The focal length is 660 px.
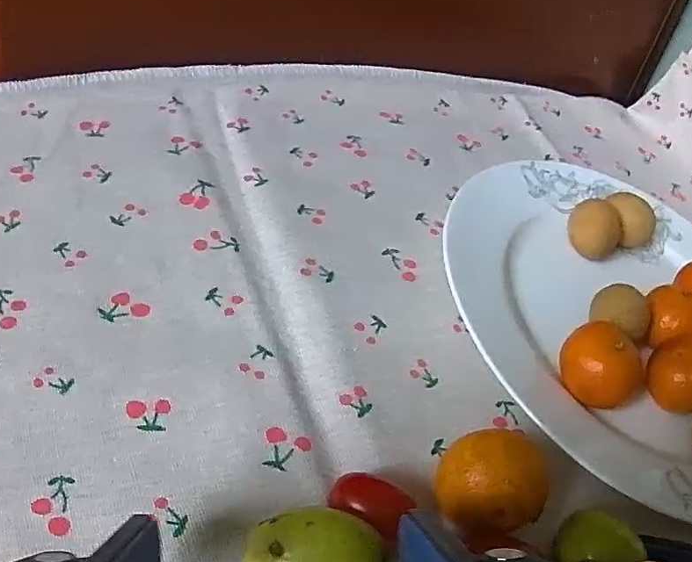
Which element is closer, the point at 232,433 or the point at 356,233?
the point at 232,433

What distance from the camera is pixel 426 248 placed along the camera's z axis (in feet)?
0.923

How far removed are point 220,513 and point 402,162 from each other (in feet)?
0.658

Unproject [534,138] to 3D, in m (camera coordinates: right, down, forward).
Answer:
(0.113, -0.087, 0.378)

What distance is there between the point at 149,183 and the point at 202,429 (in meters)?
0.120

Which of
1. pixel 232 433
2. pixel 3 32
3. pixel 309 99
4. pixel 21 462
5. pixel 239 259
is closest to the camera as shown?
pixel 21 462

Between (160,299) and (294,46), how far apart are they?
0.186m

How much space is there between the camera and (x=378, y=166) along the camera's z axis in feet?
1.026

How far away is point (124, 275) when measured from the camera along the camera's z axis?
23.0 centimetres

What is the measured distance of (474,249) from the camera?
0.269 m

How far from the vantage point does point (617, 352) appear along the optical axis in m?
0.224

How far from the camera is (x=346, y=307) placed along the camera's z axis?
244 millimetres

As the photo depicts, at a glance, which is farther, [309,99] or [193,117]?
[309,99]

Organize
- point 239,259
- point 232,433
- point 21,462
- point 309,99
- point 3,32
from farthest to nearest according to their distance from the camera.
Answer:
1. point 309,99
2. point 3,32
3. point 239,259
4. point 232,433
5. point 21,462

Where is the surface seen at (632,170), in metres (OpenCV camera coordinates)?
(0.185, -0.075, 0.393)

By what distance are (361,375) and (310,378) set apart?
0.059 feet

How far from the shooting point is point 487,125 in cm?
37.5

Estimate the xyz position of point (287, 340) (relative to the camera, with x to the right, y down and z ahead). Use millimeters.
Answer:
(-21, 21, 228)

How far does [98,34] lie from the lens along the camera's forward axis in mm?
297

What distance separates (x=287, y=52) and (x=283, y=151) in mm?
82

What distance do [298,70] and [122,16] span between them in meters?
0.101

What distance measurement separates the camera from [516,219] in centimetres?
29.9

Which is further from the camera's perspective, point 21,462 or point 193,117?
point 193,117
